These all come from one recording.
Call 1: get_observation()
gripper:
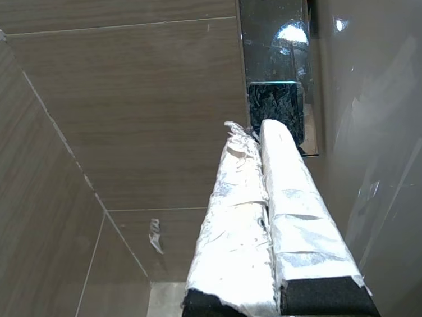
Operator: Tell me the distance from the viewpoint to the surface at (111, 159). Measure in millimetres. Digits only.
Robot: 497
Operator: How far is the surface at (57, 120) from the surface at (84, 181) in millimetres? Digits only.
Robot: 117
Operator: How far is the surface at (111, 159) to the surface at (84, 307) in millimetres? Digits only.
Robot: 276
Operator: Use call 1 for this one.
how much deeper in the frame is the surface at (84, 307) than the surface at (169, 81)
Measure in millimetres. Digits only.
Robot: 197
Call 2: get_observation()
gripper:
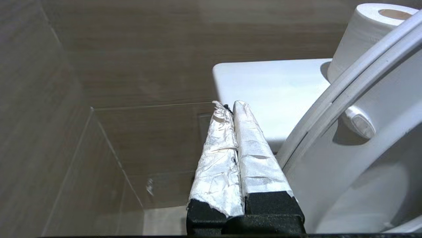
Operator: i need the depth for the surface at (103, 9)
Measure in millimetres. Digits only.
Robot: 363
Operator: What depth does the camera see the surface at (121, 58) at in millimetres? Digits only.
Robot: 428
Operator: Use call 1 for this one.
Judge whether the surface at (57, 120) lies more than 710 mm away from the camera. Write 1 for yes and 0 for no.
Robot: 0
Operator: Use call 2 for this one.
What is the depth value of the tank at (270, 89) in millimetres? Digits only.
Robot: 328
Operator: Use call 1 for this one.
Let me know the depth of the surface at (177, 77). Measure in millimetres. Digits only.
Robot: 404
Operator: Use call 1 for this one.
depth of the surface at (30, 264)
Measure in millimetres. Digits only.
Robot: 468
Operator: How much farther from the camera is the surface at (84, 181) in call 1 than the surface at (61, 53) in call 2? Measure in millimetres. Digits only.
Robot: 130
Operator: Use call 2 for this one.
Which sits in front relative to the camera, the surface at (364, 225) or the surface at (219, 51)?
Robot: surface at (364, 225)
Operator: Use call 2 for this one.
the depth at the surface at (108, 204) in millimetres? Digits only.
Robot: 603
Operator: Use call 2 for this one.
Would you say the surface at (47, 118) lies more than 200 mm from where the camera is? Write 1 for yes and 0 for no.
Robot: 1
